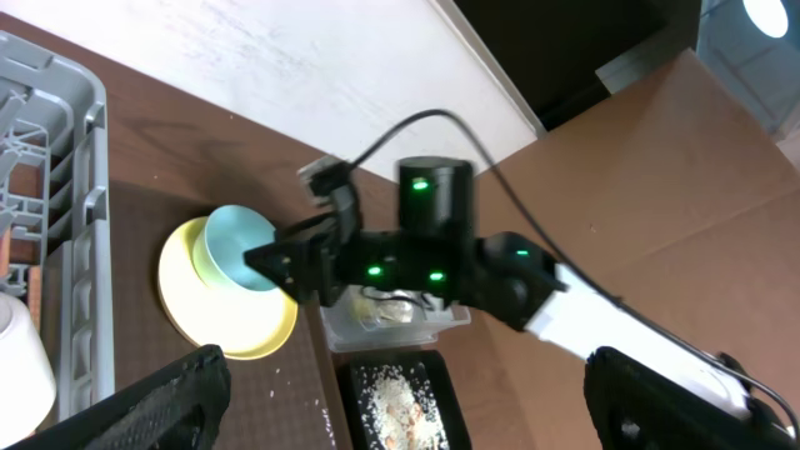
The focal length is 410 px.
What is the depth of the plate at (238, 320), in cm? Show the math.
Real span: about 17.4 cm
Opposite edges: (164, 247), (273, 352)
Apparent span = sqrt((273 - 164)^2 + (352 - 247)^2) = 151 px
Depth = focal length * real span / apparent span = 410 * 17.4 / 151 = 47.2 cm
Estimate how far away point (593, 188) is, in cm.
104.3
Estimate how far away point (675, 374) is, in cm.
32.3
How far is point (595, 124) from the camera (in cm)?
107.2
